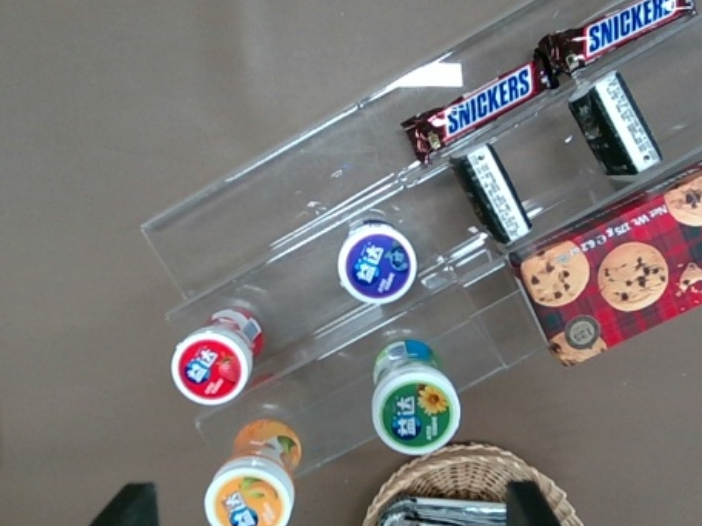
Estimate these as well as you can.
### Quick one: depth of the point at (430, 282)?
~22.7 inches

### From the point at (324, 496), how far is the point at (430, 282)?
~9.8 inches

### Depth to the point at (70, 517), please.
~25.1 inches

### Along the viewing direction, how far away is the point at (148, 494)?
~5.4 inches

